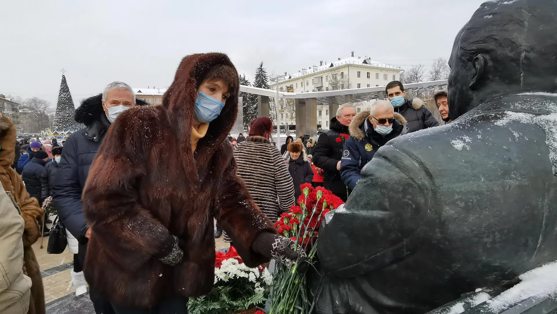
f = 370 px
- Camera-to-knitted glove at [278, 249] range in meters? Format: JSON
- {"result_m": 1.346}
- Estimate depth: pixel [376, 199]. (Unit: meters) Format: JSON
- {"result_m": 0.906}
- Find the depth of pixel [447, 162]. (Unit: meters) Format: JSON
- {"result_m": 0.866}
